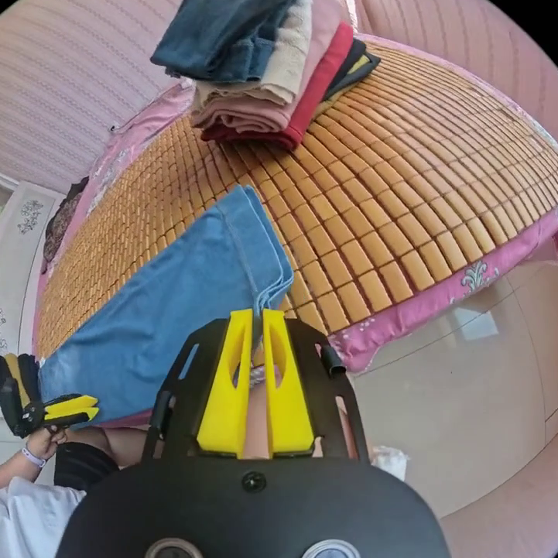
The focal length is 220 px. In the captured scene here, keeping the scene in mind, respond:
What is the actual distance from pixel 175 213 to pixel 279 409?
40.2 cm

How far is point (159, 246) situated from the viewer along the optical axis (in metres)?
0.354

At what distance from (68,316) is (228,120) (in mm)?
745

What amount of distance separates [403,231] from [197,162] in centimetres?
41.4

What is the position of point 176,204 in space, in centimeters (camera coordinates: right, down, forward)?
(-19.4, -14.9, 38.1)

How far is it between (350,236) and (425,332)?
0.545 metres

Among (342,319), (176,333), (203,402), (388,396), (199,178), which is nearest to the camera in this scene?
(203,402)

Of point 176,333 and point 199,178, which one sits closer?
point 176,333

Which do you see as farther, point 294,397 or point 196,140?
point 196,140

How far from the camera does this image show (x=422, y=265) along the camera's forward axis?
0.189 m

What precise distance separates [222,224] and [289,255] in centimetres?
10.8

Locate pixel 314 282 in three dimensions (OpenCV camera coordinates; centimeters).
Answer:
(3.7, 0.3, 22.8)

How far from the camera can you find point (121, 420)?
11.62 inches

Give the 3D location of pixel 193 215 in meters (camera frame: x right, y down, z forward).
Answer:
(-0.142, -0.111, 0.345)

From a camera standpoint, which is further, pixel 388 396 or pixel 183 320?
pixel 388 396

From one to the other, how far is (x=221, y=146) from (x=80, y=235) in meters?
0.776

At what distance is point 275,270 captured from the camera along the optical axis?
235 millimetres

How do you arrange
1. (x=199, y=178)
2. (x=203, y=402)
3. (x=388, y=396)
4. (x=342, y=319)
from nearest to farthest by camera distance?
(x=203, y=402) < (x=342, y=319) < (x=199, y=178) < (x=388, y=396)

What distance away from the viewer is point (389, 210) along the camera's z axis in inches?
8.65

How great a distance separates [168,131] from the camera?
0.586 meters

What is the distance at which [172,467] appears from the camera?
3.7cm

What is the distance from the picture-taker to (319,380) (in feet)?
0.241

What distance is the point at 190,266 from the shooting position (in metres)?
0.288
